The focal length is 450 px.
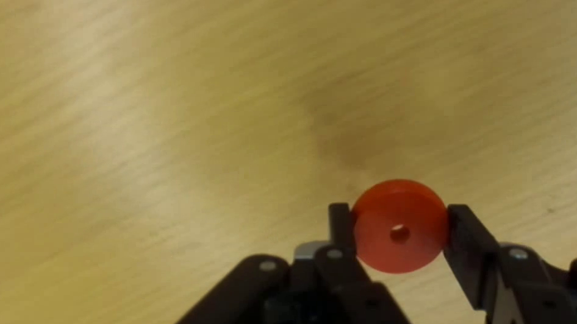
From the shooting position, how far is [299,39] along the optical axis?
0.17 m

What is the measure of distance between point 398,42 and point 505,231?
0.11 metres

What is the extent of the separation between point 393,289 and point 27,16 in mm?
194

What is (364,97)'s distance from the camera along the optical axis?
18.3 cm

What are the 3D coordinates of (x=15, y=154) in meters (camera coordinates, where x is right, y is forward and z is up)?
(-0.108, 0.186, 0.003)

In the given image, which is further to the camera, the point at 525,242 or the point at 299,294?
the point at 525,242

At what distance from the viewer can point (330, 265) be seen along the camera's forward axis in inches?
4.68

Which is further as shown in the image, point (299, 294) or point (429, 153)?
point (429, 153)

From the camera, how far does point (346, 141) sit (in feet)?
0.62

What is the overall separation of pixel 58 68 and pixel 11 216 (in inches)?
2.75

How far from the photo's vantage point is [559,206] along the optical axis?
0.21 meters

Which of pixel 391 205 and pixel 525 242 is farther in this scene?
pixel 525 242

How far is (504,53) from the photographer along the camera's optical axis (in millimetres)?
177

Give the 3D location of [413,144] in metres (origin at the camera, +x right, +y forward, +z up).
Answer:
(0.055, 0.192, 0.008)

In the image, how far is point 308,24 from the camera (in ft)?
0.56

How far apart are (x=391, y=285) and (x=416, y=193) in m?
0.09

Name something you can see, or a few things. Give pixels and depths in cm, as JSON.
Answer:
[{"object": "orange disc", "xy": [399, 215], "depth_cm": 15.6}]

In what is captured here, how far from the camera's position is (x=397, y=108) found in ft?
0.61
